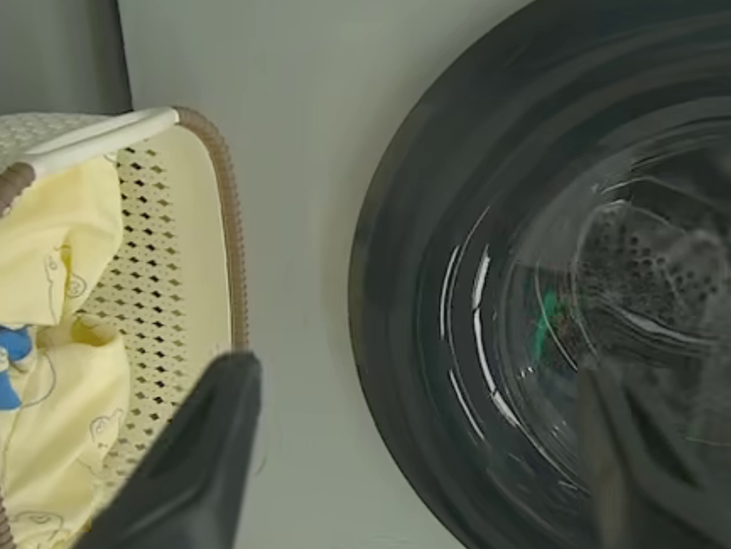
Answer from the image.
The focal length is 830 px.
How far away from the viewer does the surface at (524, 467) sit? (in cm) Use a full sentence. The camera is separated from the surface at (524, 467) by 59.8 cm.
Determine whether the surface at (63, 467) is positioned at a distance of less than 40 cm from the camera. no
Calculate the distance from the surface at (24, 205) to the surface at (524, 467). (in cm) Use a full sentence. The surface at (24, 205) and the surface at (524, 467) are 37.4 cm apart.
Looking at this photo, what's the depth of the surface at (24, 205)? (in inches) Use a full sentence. In camera coordinates, the surface at (24, 205) has a depth of 19.7 in.
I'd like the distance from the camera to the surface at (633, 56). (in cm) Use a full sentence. The distance from the camera to the surface at (633, 56) is 43.0 cm.
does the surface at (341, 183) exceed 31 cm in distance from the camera yes
